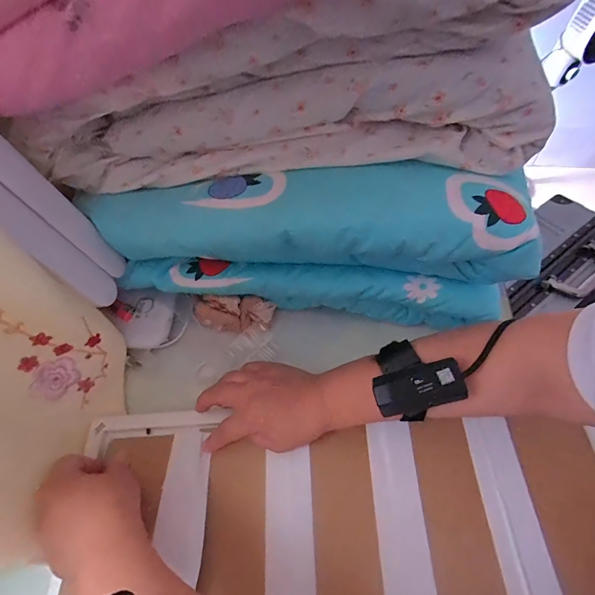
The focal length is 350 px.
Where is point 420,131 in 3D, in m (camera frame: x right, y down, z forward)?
(0.108, -0.146, 0.309)

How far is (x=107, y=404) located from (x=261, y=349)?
186 mm

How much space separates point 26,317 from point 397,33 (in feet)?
1.225

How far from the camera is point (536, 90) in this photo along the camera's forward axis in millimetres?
273

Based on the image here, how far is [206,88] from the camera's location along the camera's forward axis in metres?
0.310

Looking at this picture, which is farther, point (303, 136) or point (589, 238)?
point (589, 238)

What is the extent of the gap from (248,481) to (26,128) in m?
0.400

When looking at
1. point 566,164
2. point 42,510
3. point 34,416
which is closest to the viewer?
point 42,510

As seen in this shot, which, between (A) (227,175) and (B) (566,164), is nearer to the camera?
(A) (227,175)

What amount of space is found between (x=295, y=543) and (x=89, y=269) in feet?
1.108

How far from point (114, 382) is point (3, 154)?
0.250 m

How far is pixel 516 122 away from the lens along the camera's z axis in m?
0.291

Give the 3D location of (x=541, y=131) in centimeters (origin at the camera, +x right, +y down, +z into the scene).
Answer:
(20.4, -13.9, 29.4)

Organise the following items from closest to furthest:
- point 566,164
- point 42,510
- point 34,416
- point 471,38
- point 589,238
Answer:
point 471,38
point 42,510
point 34,416
point 589,238
point 566,164

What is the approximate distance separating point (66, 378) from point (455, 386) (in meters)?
0.370

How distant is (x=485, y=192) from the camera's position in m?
0.308

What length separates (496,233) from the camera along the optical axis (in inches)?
11.97

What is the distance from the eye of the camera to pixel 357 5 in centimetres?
23.5

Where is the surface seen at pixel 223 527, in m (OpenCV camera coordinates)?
(-0.071, 0.219, 0.334)

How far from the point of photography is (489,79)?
0.275 m

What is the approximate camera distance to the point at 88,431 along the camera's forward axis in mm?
378

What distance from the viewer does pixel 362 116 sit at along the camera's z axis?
309 millimetres

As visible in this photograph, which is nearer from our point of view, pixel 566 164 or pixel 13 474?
pixel 13 474
